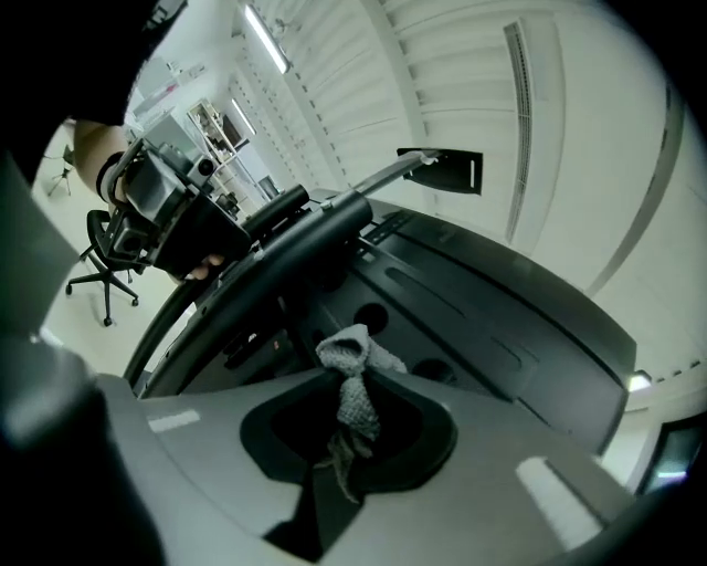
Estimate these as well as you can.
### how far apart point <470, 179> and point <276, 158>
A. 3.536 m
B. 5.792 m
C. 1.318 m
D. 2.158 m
B.

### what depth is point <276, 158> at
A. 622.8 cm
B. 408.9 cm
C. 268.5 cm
B.

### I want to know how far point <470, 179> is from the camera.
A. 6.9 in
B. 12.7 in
B.

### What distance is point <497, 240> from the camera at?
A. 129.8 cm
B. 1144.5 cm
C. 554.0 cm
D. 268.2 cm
A.

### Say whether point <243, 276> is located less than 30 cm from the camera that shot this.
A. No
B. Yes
B.

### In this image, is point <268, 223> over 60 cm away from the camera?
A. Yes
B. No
B.

